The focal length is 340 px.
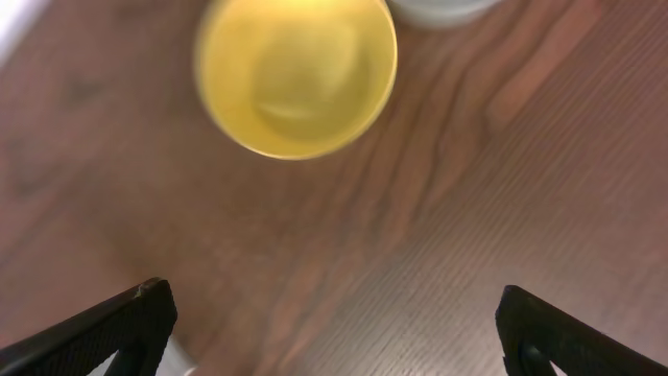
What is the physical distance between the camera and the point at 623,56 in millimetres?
209

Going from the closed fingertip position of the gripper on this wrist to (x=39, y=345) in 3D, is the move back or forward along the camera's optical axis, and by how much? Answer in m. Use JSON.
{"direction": "back", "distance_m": 0.031}

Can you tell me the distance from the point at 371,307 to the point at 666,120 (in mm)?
217

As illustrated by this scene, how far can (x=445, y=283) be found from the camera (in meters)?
0.22

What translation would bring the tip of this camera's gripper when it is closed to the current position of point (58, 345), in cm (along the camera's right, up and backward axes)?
(-5.1, 0.5, 3.2)

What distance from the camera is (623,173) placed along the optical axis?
8.18 inches

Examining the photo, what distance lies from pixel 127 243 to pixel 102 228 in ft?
0.08

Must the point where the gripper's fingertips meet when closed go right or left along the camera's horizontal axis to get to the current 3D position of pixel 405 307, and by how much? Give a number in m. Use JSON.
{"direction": "right", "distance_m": 0.050}

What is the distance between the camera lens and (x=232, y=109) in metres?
0.22

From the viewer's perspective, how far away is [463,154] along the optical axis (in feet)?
0.73

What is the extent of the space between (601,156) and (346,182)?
162mm

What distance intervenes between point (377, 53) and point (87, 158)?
237mm

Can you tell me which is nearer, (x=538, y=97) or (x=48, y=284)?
(x=538, y=97)

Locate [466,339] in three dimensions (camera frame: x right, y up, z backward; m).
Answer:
(0.089, -0.101, -0.221)

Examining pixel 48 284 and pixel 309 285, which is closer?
pixel 309 285

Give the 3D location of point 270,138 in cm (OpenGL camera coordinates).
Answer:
(-4.0, 3.2, -22.7)

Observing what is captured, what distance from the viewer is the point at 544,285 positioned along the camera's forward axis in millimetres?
214

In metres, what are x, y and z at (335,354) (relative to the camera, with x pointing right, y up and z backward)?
(0.003, -0.117, -0.234)

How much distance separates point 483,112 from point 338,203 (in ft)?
0.37

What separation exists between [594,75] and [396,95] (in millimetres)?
124

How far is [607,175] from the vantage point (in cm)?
20.9

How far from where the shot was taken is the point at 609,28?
210 millimetres

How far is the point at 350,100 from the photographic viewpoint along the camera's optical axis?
233mm

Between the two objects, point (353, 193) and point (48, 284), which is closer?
point (353, 193)

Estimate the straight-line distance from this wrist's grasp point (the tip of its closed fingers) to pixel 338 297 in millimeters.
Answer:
146
